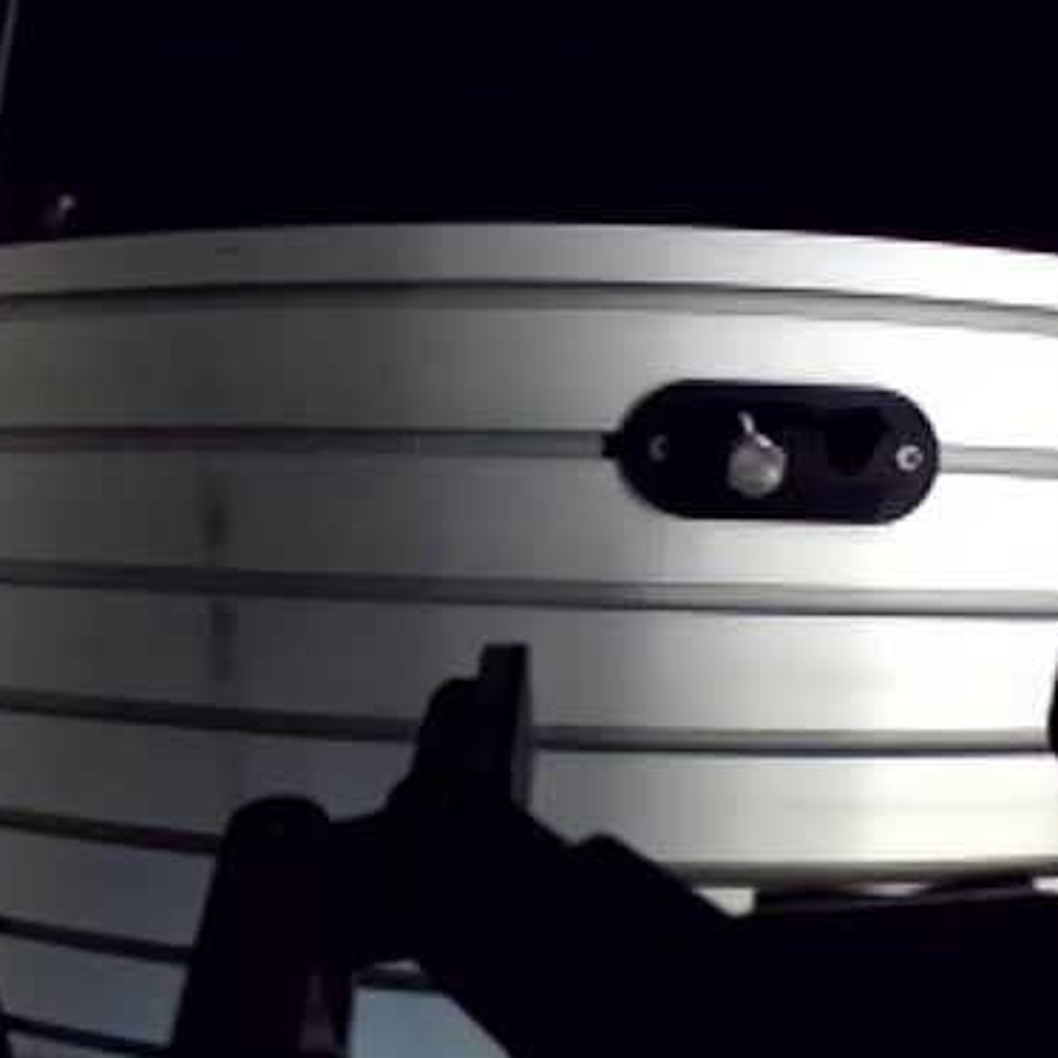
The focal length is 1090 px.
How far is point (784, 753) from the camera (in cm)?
37.2
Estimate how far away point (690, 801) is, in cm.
37.0
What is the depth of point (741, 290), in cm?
35.7
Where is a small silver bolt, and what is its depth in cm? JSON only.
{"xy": [758, 455], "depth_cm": 30.5}
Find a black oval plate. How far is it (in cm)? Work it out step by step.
Pixel: (673, 477)
Opposite edges: (770, 519), (775, 383)
Span in the image = √((775 − 770)² + (519 − 383)²) = 136 px
Actual span ≈ 4.4 cm
Distance = focal length × actual span ÷ span in the image = 1090 × 4.4 ÷ 136 = 35.3 cm
